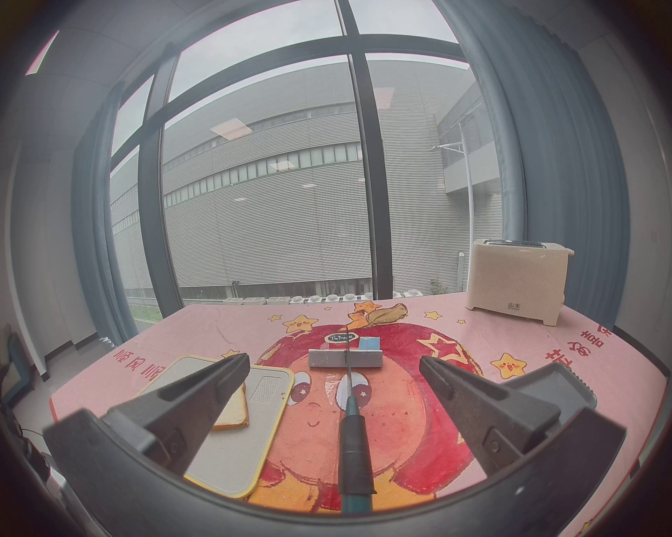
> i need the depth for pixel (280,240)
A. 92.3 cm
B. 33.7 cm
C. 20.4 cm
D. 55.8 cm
A.
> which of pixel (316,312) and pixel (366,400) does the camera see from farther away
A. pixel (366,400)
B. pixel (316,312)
B.
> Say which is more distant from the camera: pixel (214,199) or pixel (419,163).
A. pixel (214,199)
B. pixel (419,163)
A.
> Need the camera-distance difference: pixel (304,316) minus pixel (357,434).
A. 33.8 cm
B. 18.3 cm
A.
